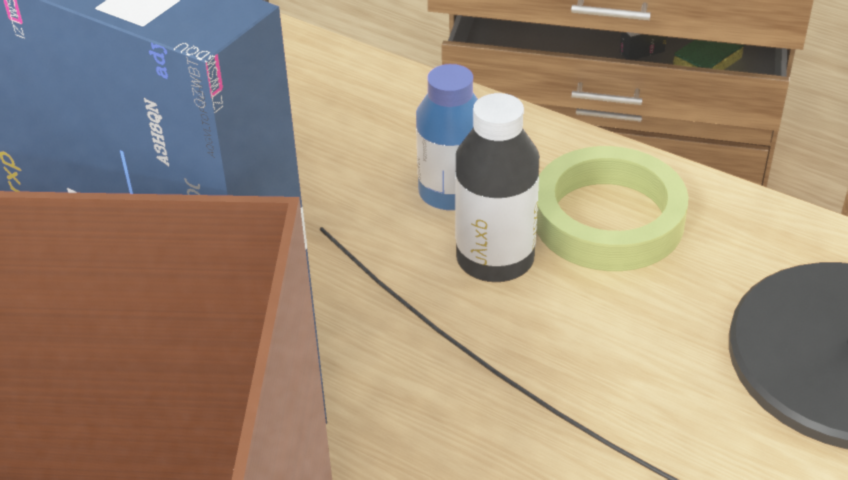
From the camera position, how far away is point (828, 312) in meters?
0.78

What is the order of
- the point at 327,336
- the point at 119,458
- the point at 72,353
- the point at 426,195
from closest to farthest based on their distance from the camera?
the point at 72,353 → the point at 119,458 → the point at 327,336 → the point at 426,195

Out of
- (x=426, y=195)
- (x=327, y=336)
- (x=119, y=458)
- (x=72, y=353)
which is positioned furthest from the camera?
(x=426, y=195)

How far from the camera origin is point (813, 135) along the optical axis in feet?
7.91

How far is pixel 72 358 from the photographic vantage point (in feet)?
2.06

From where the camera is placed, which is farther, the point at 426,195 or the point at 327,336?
the point at 426,195

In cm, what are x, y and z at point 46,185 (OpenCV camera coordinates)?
(-19.5, -2.8, 65.2)

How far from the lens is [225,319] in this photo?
1.977ft

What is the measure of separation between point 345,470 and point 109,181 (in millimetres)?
217

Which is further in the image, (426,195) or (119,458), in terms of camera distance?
(426,195)

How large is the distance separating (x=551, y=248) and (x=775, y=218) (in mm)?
158

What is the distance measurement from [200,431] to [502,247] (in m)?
0.24

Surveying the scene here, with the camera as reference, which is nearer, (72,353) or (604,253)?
(72,353)

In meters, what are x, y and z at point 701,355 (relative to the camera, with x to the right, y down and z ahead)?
(0.170, 0.071, 0.774)

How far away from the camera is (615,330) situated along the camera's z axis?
791 mm

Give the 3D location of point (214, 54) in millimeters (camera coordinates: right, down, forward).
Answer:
(-87, -77, 522)

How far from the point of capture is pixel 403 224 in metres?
0.87

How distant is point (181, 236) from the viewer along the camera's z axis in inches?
22.34

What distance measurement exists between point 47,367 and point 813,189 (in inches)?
74.50

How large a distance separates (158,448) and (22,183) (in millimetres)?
157

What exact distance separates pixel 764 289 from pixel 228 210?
0.39m

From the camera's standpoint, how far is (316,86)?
0.99 m

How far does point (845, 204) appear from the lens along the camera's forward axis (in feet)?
4.88
